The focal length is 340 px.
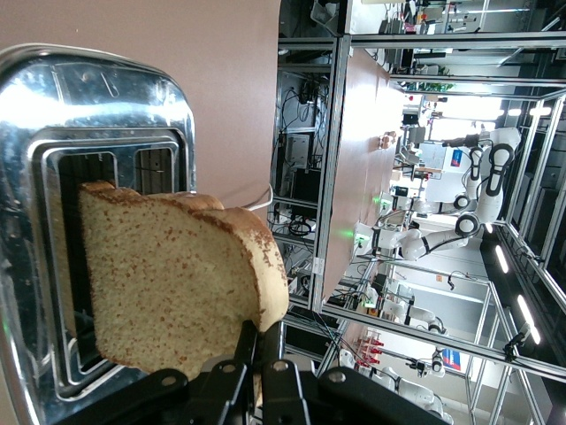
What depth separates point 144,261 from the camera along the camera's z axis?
181 millimetres

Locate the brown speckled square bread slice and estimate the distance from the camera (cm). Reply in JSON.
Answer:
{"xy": [169, 283], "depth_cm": 17.4}

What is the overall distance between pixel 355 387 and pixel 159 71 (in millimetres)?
224

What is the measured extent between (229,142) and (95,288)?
47.5 centimetres

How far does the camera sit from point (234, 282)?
0.497 ft

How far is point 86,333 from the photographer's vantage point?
21.2cm

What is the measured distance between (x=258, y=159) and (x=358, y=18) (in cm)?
94.7

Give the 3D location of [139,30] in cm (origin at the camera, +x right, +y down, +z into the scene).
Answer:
(-17.9, -22.5, 41.6)

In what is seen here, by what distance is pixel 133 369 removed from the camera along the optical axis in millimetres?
249

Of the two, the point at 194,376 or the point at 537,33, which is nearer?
the point at 194,376

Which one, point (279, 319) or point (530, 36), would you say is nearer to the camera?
point (279, 319)

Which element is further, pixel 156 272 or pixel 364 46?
pixel 364 46

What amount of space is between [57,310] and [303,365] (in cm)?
14.5

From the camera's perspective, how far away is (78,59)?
0.178 metres

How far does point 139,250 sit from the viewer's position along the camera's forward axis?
18.1cm

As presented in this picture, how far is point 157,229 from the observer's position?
0.172 meters

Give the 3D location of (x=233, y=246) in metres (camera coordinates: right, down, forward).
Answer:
(-0.022, 0.014, 0.147)

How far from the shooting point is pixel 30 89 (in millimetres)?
158
